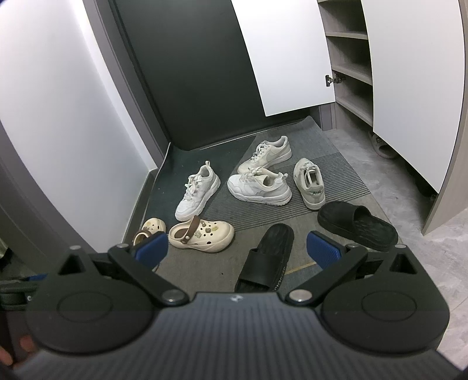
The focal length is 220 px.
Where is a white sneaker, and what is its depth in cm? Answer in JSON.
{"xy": [202, 185], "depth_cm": 89.4}
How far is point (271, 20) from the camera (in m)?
0.75
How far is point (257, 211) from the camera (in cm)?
80.8
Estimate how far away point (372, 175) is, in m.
0.76
